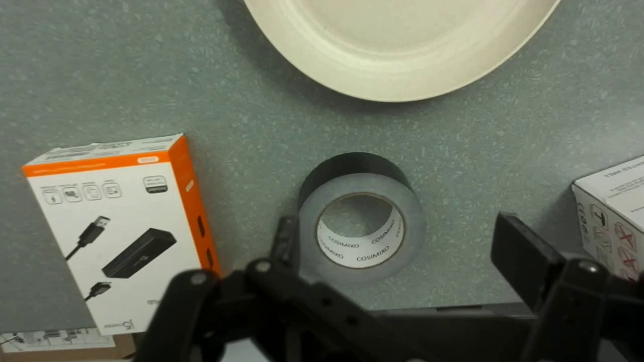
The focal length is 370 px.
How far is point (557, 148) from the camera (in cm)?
34.7
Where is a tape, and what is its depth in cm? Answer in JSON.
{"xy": [368, 258], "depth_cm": 36.0}
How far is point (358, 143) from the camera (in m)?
0.347
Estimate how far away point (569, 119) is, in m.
0.335
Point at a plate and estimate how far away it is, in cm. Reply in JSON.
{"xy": [390, 51], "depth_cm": 30.8}
